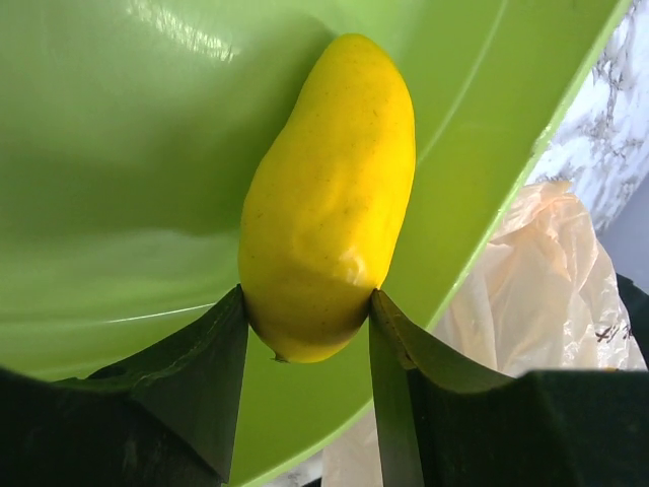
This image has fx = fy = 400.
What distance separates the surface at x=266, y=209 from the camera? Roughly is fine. 123 millimetres from the camera.
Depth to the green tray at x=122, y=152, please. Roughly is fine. Around 132 millimetres.
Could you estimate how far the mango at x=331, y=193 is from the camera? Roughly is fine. Maybe 121 millimetres.
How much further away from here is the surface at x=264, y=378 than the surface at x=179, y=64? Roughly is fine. Something like 51 millimetres.
